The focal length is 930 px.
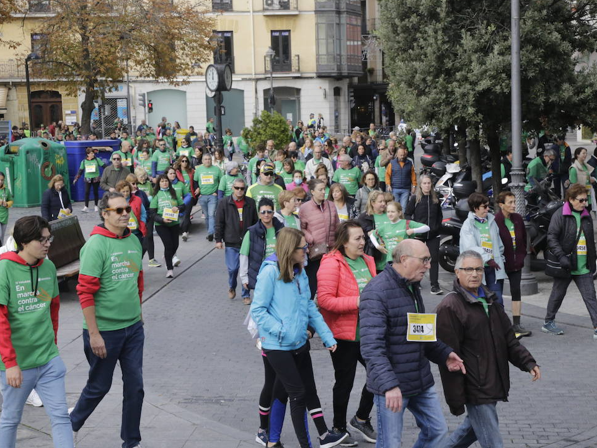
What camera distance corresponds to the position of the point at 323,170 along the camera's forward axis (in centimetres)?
1419

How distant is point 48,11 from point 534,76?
34345mm

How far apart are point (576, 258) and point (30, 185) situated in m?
17.2

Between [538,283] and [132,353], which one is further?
[538,283]

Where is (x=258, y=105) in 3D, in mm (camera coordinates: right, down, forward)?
(-2217, -6635, 52039)

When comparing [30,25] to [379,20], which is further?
[30,25]

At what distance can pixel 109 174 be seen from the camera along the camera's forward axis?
17231 millimetres

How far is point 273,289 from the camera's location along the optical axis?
6.16 metres

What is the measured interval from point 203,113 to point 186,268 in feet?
122

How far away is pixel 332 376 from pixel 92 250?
10.8ft

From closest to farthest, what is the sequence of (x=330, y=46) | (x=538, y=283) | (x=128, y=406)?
(x=128, y=406)
(x=538, y=283)
(x=330, y=46)

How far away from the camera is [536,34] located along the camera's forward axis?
45.7 feet

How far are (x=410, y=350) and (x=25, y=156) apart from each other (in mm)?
20016

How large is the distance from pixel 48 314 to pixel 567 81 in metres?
10.6

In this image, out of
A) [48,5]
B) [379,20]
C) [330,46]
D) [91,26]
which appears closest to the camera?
[379,20]

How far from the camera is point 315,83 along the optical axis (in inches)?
2085

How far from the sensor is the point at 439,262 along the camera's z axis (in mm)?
13396

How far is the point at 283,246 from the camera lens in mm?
6120

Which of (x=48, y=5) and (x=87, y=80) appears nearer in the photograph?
(x=87, y=80)

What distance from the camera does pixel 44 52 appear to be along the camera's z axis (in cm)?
3177

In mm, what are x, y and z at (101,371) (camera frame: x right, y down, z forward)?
(-1285, 962, 6115)

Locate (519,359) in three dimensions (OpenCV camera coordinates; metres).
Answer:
(1.26, 0.77, 5.32)

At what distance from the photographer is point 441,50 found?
14.3 m
